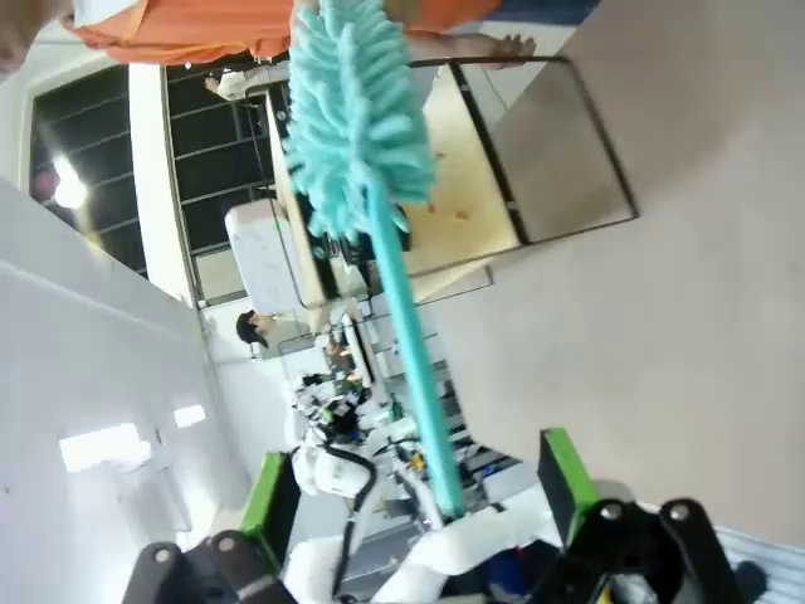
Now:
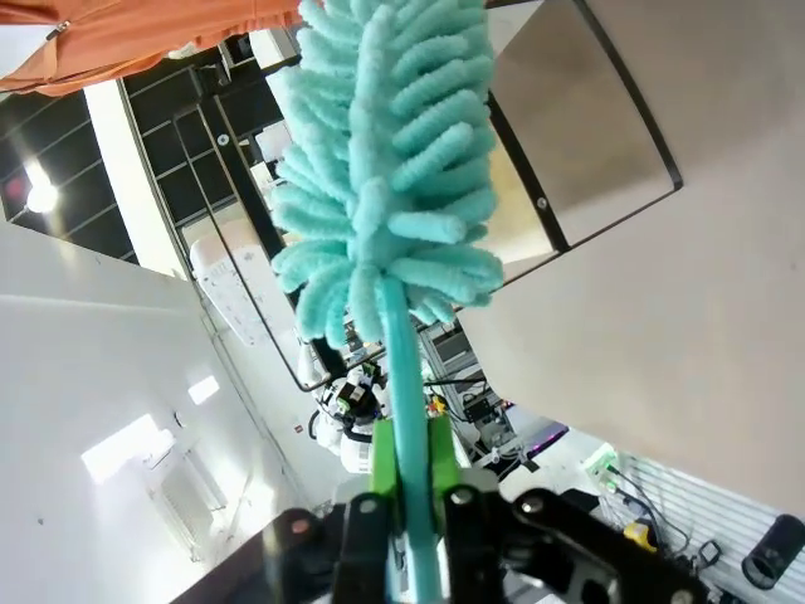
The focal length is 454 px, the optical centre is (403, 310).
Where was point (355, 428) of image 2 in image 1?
[334, 444]
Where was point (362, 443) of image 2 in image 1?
[340, 460]
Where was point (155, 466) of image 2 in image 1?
[129, 473]
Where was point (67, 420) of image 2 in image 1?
[53, 406]
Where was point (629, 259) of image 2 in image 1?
[595, 288]
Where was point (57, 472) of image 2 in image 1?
[33, 450]
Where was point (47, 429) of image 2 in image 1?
[32, 408]
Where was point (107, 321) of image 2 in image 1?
[110, 325]
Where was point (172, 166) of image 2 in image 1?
[199, 195]
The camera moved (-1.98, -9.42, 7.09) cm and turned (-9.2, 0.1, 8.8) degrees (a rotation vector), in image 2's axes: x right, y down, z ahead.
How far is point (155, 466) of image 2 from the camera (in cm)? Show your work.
In image 1: (129, 473)
Lens distortion: too large to triangulate
Depth by eye ≈ 246.8 cm
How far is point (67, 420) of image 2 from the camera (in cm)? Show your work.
In image 1: (53, 406)
Lens distortion: too large to triangulate
Depth by eye ≈ 183.5 cm
